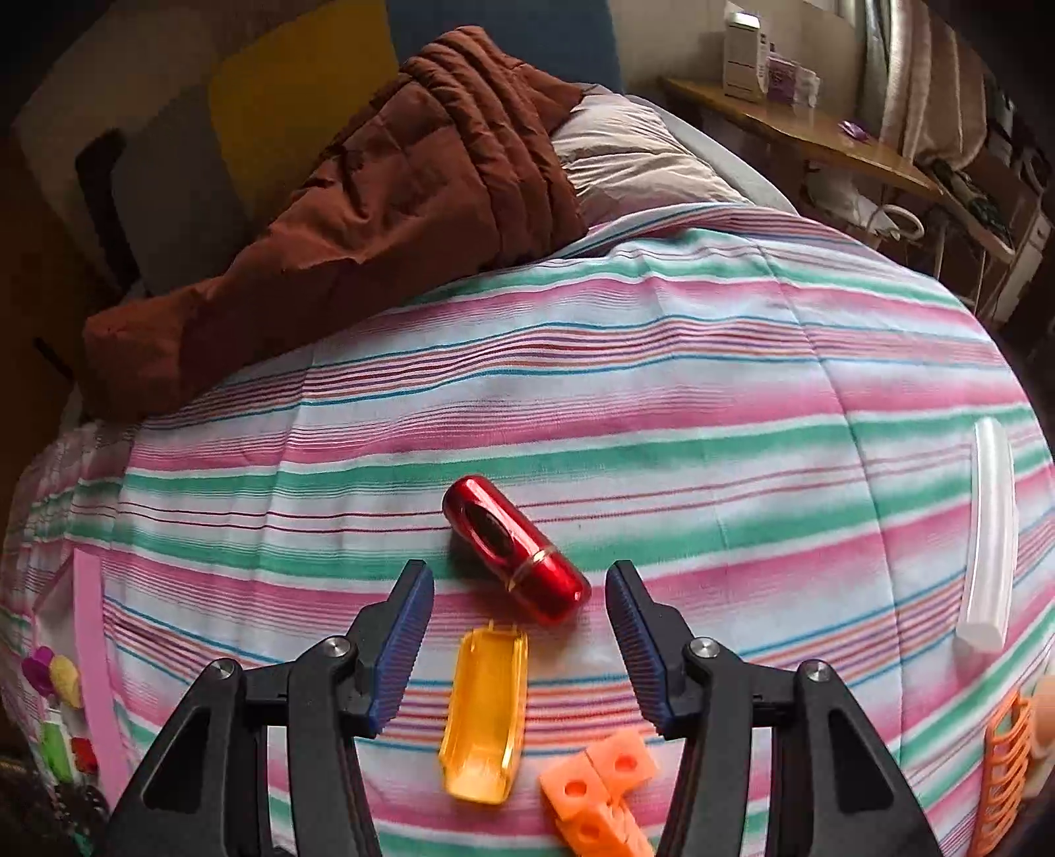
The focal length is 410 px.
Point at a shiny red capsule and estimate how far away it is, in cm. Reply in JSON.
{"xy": [518, 550], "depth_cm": 14.9}
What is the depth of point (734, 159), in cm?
35.3
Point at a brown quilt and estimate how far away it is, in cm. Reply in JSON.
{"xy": [396, 191], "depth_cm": 23.3}
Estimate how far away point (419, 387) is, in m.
0.22
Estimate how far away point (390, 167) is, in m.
0.24
